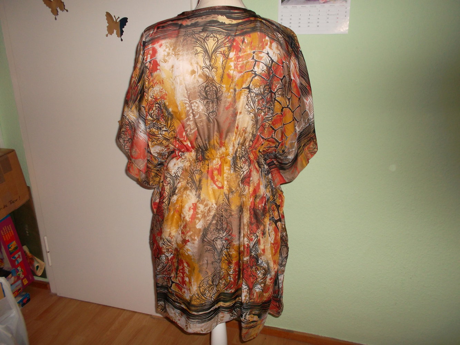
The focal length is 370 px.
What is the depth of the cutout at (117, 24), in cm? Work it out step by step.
Opposite edges: (127, 17), (120, 40)
Actual span ≈ 9.7 cm
Apparent span = √((127 − 120)² + (40 − 17)²) = 24 px
Distance = focal length × actual span / apparent span = 370 × 9.7 / 24 = 149.5 cm
